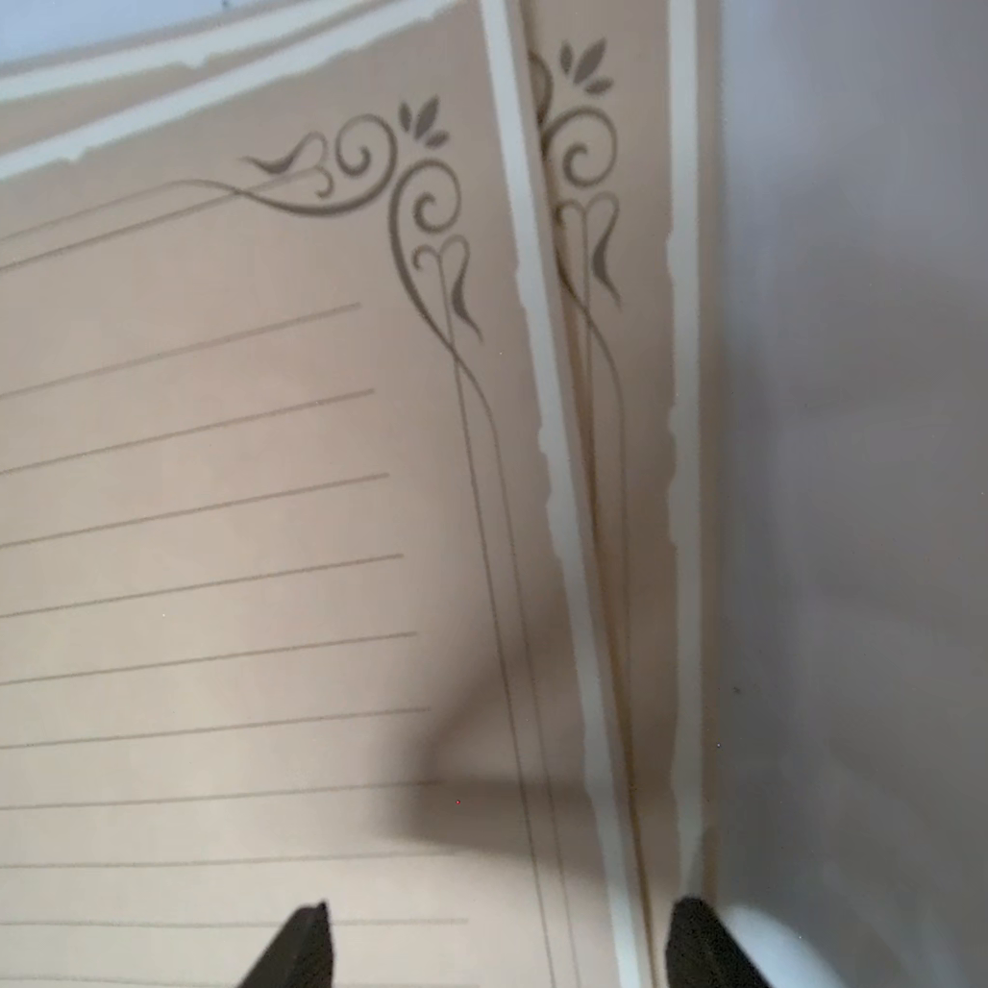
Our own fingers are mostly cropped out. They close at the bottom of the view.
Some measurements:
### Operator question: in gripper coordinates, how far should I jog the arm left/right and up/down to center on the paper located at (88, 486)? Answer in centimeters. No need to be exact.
Move 7 centimeters to the left and 5 centimeters up.

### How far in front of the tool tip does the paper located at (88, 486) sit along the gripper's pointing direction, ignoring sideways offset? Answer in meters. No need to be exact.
0.04 meters or so.

